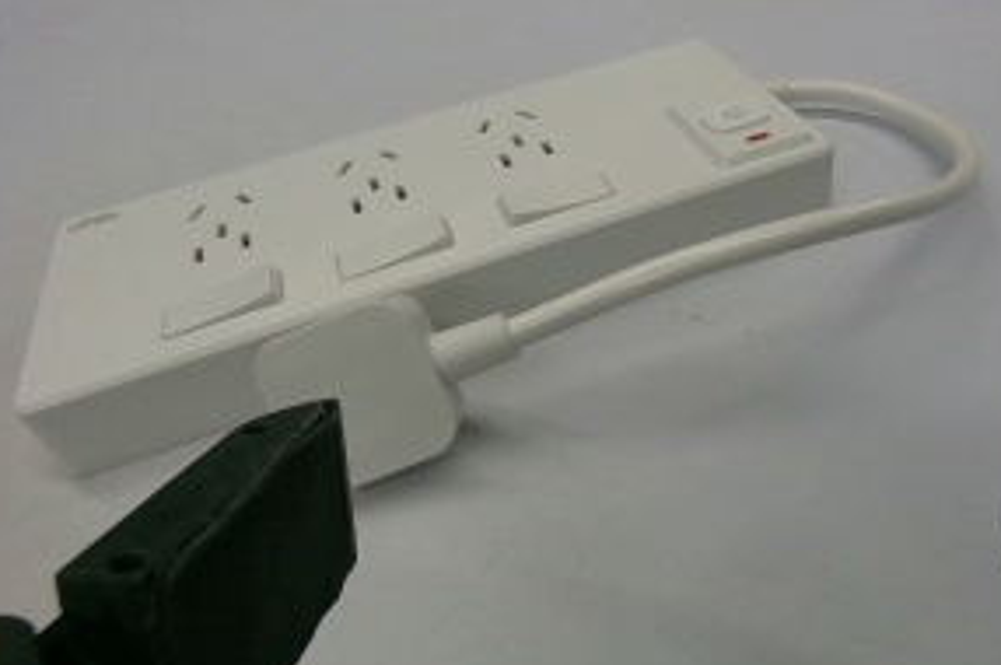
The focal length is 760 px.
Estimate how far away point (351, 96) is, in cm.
31.7
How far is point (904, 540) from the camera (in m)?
0.147
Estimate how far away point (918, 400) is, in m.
0.171
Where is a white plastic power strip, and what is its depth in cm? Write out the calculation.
Pixel: (484, 204)
Endpoints: (26, 364), (799, 115)
Size in the image = sqrt((799 - 26)^2 + (364 - 115)^2) = 812 px
Real size: about 20.8 cm
Distance = focal length * real size / size in the image = 760 * 20.8 / 812 = 19.5 cm
